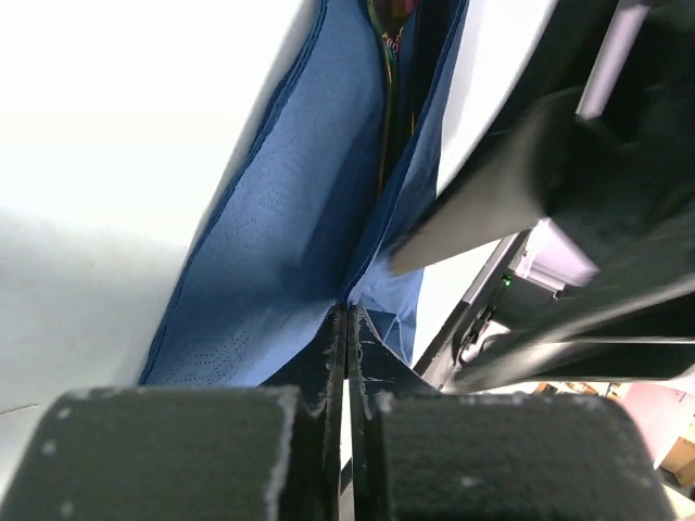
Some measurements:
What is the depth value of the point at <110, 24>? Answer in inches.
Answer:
approximately 2.8 inches
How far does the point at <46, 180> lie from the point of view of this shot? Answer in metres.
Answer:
approximately 0.072 metres
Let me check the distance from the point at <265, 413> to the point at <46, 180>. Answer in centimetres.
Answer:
approximately 6.5 centimetres
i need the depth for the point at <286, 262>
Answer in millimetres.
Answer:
approximately 137 millimetres
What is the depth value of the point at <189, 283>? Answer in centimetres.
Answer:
approximately 10.8 centimetres
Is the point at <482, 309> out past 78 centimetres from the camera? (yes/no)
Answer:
no
